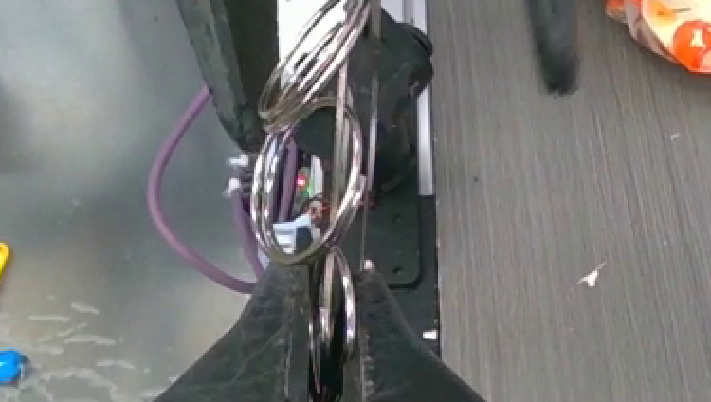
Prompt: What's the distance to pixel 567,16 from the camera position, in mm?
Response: 121 mm

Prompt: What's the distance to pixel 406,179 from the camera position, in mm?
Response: 586 mm

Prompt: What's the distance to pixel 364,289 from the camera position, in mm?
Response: 126 mm

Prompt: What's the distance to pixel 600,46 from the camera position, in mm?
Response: 616 mm

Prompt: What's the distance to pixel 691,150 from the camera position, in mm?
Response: 560 mm

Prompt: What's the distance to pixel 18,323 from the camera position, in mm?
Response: 607 mm

